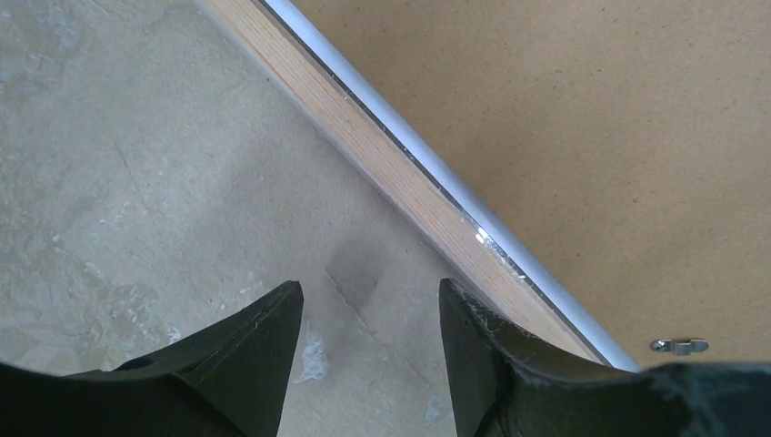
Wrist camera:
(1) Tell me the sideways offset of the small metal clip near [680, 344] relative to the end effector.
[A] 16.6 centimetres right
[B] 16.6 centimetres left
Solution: [A] 16.6 centimetres right
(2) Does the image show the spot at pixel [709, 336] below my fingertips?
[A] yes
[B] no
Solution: [A] yes
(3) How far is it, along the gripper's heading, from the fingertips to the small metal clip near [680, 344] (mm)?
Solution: 11 millimetres.
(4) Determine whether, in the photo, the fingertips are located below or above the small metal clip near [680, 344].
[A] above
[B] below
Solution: [A] above
